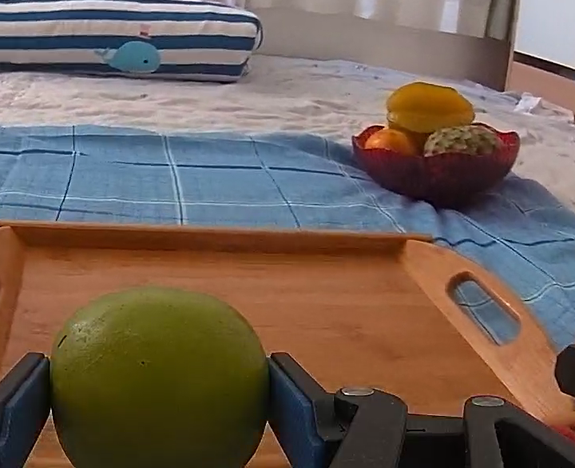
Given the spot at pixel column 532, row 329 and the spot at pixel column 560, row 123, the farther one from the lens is the spot at pixel column 560, row 123.
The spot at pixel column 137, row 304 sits 13.5 cm from the camera.
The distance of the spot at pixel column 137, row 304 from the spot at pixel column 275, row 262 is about 32.5 cm.
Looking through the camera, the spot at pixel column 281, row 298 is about 41.1 cm away.
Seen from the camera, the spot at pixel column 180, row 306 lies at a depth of 13.7 cm.
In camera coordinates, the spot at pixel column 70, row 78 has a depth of 108.7 cm.
